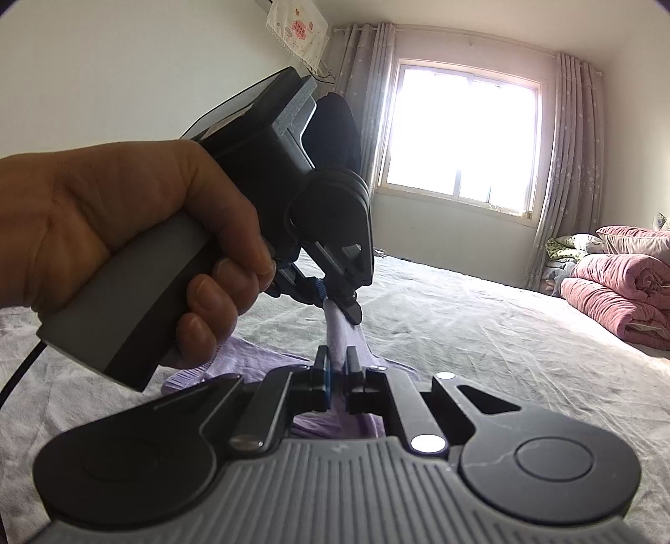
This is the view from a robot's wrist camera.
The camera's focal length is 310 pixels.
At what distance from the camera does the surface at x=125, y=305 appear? 0.10 m
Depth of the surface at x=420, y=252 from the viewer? 2.57 m
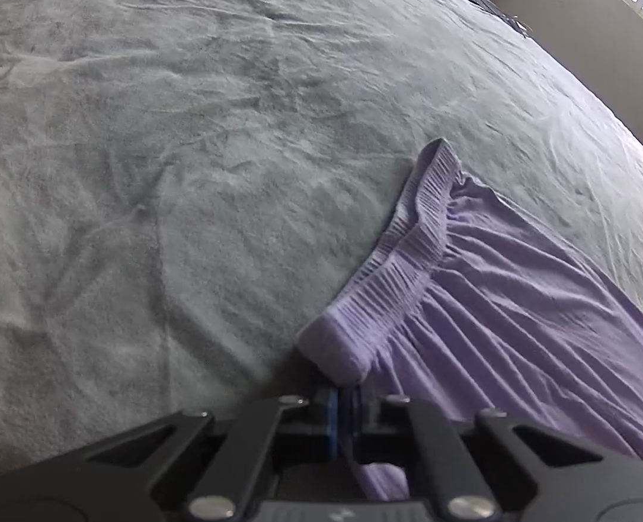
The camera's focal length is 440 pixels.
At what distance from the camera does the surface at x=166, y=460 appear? 0.07 m
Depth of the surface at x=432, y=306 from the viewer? 0.21 m
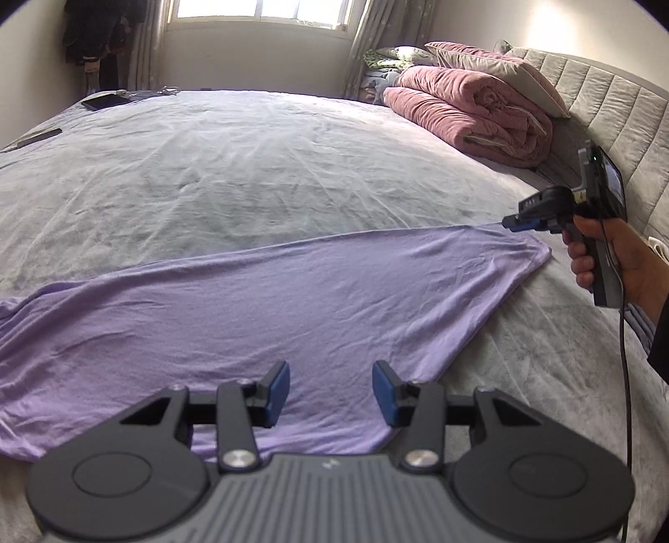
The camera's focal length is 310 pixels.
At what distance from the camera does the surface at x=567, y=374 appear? 0.23 m
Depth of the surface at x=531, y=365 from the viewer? 0.23 m
